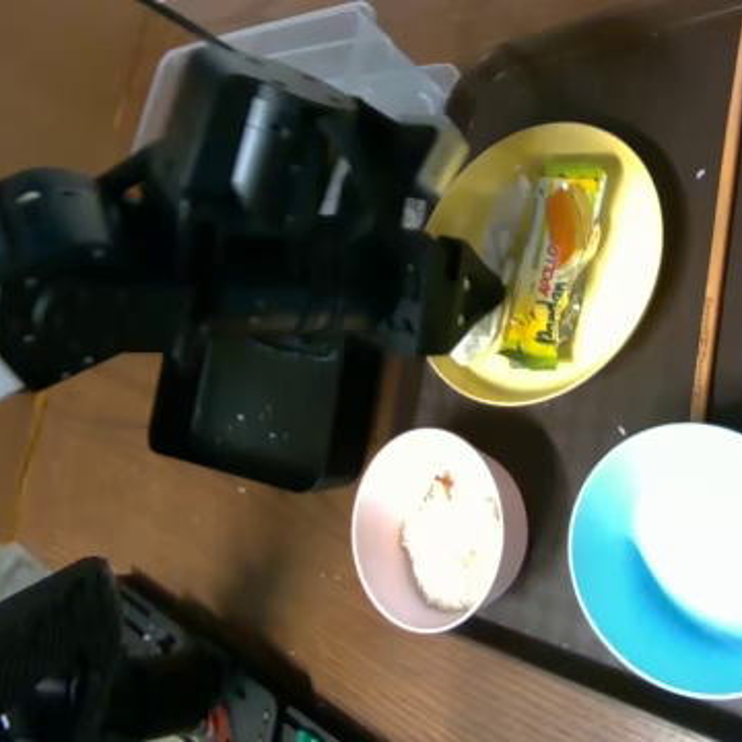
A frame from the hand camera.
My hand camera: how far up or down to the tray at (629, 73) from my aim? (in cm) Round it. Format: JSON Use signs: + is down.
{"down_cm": -7}
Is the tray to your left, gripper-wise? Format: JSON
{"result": false}
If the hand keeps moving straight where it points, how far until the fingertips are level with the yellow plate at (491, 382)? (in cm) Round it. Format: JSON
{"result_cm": 32}
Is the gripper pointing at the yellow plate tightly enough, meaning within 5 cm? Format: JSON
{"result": false}
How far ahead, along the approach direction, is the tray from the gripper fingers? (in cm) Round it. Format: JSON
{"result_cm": 39}
